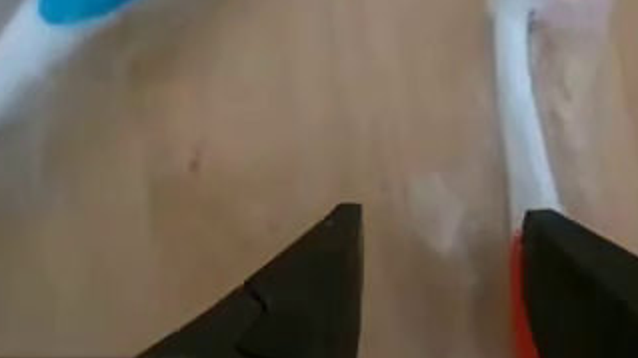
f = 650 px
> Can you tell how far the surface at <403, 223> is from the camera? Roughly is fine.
about 12 cm
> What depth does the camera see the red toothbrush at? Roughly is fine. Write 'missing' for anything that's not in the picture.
about 12 cm
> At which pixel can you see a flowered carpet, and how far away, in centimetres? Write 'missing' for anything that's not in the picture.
missing
